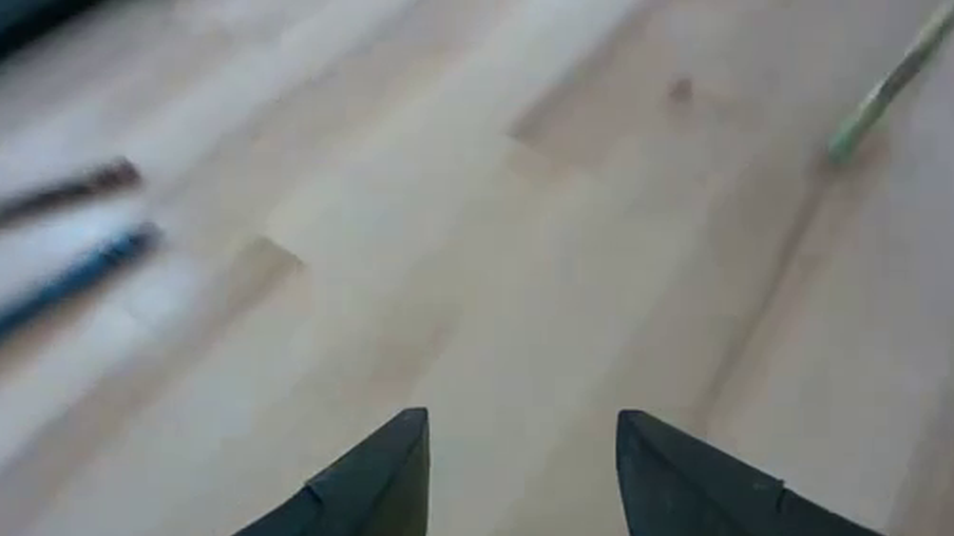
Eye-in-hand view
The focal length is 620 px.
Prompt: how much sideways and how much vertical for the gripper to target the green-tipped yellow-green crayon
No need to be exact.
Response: right 21 cm, up 9 cm

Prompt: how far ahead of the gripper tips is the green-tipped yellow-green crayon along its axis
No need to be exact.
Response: 22 cm

